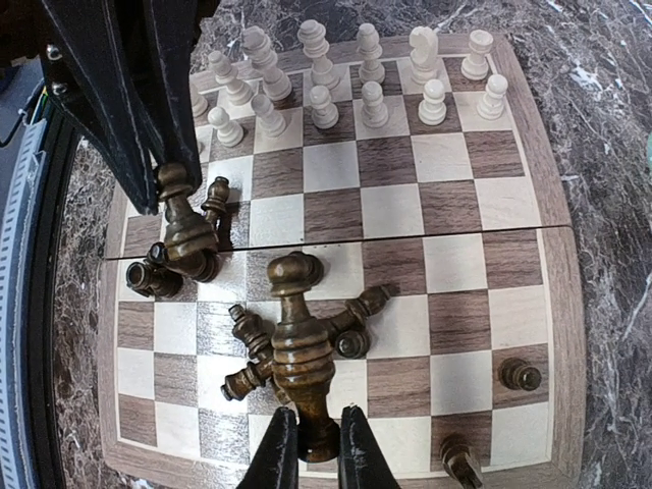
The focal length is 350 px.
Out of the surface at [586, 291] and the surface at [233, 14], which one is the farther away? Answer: The surface at [233, 14].
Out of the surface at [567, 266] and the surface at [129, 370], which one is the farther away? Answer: The surface at [129, 370].
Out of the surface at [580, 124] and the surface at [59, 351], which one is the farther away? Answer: The surface at [59, 351].
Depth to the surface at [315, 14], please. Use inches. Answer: 10.2 inches.
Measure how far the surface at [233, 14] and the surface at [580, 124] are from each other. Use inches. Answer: 12.4 inches.
